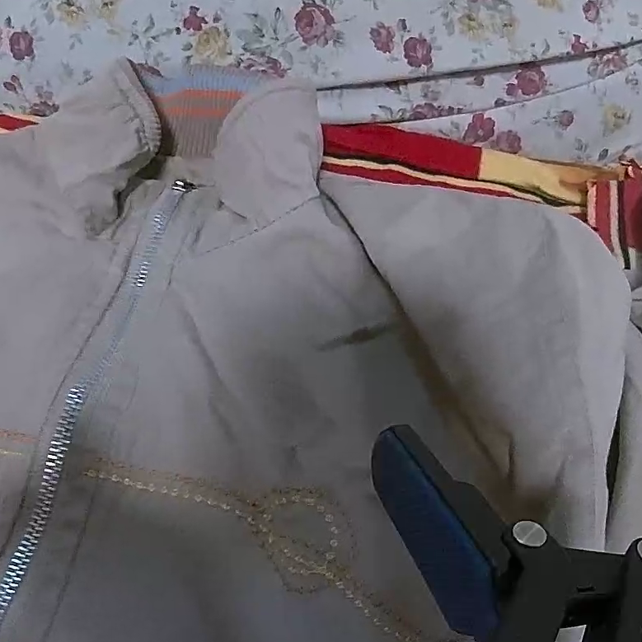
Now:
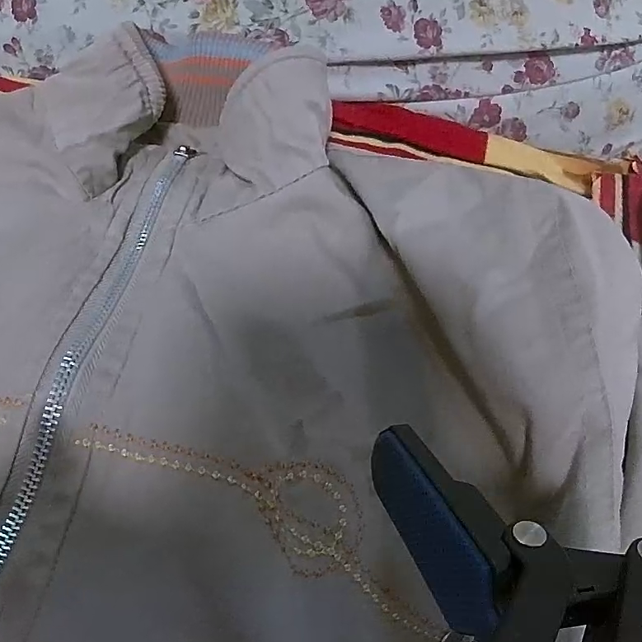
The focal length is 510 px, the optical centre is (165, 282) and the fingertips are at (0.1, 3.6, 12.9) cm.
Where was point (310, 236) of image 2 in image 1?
[304, 266]
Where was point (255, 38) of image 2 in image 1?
[247, 67]
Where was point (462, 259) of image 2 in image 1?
[451, 283]
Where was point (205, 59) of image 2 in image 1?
[199, 92]
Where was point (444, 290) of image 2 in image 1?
[434, 315]
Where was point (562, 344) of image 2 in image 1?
[547, 366]
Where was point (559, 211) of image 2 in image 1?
[545, 231]
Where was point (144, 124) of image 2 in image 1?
[142, 159]
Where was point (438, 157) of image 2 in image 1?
[432, 177]
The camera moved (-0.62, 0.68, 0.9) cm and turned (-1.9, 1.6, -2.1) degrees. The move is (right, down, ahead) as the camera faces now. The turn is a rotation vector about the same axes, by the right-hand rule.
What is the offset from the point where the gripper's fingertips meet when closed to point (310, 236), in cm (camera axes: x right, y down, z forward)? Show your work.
In image 1: (304, 266)
Lens distortion: too large to triangulate
Estimated depth ~ 18.9 cm
Right of the camera = (x - centre x) * depth / focal length = (310 - 165) * 18.9 / 510 = 5.4 cm
Down from the camera = (y - centre y) * depth / focal length = (236 - 282) * 18.9 / 510 = -1.7 cm
From the fingertips = (right, down, depth) - fingertips = (5.4, -1.7, 18.9) - (0.1, 3.6, 12.9) = (5.3, -5.3, 6.0) cm
Between the fingers? no
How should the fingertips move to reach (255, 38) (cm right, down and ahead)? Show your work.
In image 1: (247, 67)
Lens distortion: too large to triangulate
Estimated depth ~ 28.0 cm
Right of the camera ~ 5.4 cm
Down from the camera ~ -14.8 cm
From the fingertips = (right, down, depth) - fingertips = (5.4, -14.8, 28.0) - (0.1, 3.6, 12.9) = (5.3, -18.4, 15.1) cm
Between the fingers? no
